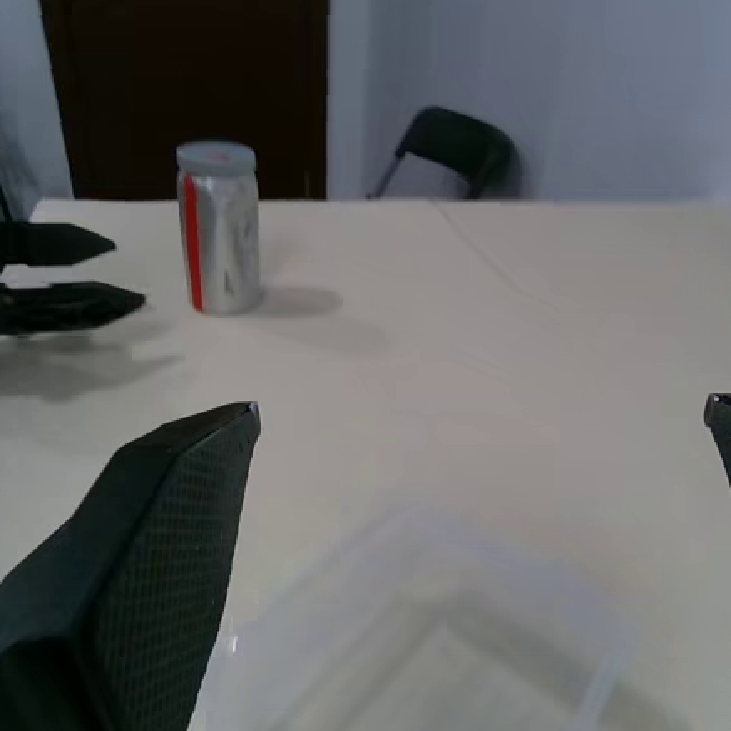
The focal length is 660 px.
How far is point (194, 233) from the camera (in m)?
0.431
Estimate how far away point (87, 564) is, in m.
0.059
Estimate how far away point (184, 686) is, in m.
0.072
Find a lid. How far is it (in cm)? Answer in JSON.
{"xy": [214, 158], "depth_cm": 41.5}
